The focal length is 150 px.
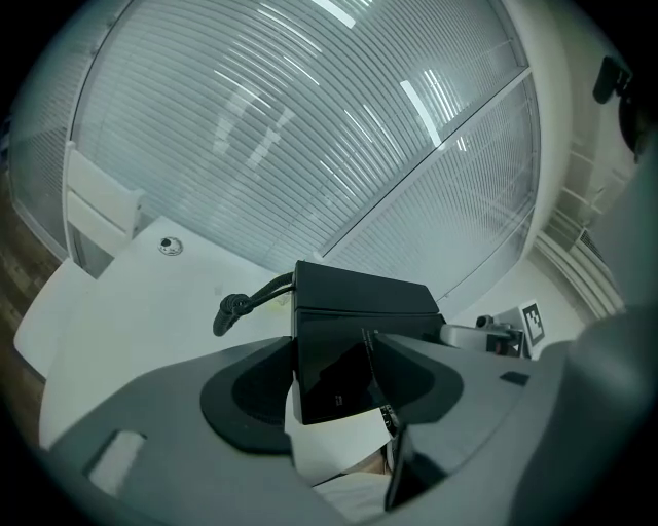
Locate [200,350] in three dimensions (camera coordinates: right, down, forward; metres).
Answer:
(-0.250, 0.172, 0.224)

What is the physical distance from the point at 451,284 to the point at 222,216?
1.417 meters

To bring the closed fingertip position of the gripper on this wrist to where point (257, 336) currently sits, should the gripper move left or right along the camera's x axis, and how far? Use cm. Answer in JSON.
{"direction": "left", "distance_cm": 18.7}

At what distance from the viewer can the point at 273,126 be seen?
0.297 metres

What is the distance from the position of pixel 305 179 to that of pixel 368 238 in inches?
12.61

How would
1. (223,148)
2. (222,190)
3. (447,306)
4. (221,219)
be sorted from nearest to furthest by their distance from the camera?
(223,148) < (222,190) < (221,219) < (447,306)

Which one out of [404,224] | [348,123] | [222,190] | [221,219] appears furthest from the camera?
[404,224]

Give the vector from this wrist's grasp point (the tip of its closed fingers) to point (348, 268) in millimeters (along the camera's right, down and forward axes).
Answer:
(68, -26, 559)

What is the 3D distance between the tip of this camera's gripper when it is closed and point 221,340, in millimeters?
309

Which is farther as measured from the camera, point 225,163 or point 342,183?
point 342,183

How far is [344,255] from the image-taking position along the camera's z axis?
619 millimetres

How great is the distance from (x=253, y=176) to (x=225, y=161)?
84mm

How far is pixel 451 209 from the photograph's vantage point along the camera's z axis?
57.3 cm

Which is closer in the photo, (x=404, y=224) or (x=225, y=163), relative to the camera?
(x=225, y=163)

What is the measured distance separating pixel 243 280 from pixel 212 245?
5.91 inches

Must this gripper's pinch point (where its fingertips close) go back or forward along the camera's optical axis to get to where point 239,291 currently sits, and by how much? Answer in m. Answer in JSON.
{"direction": "forward", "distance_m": 0.274}

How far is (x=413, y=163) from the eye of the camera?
418 mm

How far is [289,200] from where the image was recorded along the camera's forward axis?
43.5 cm

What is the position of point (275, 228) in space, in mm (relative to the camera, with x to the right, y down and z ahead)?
(-180, -110, 481)

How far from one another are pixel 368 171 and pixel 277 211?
0.305 meters

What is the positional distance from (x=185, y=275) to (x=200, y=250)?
10.2 centimetres

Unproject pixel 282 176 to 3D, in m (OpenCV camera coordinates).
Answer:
(-0.133, -0.238, 0.384)

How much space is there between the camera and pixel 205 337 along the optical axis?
24.7cm

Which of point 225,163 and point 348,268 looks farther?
point 348,268

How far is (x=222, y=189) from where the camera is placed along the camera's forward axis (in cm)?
35.8

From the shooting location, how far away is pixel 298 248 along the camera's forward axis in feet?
1.806

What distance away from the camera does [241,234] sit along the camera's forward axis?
460 millimetres
